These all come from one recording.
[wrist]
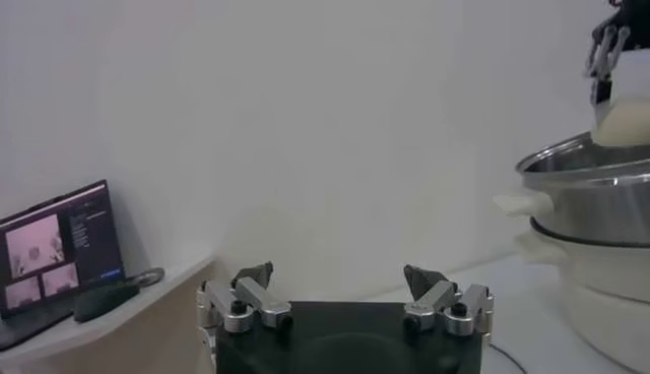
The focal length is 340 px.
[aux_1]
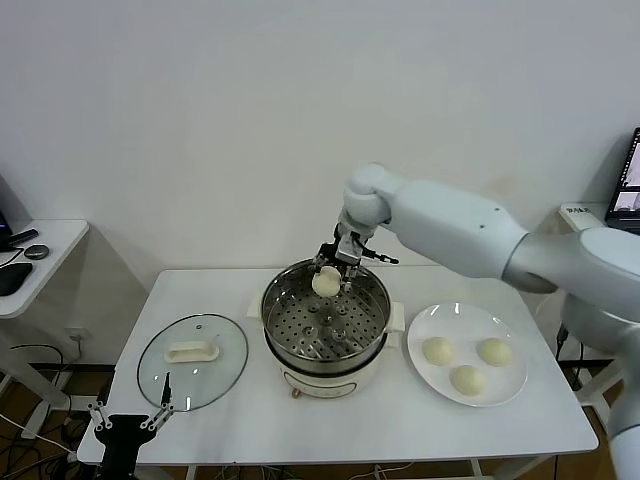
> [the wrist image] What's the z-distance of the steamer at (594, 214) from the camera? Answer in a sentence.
The steamer at (594, 214) lies at roughly 12.0 in from the camera.
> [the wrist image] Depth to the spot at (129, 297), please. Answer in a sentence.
Looking through the camera, the spot at (129, 297) is about 22.7 in away.
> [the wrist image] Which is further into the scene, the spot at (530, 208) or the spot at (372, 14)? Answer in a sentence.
Of the spot at (530, 208) and the spot at (372, 14), the one with the larger depth is the spot at (372, 14).
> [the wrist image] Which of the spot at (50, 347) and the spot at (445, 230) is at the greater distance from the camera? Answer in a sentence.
From the camera's viewpoint, the farther of the spot at (50, 347) and the spot at (445, 230) is the spot at (445, 230).
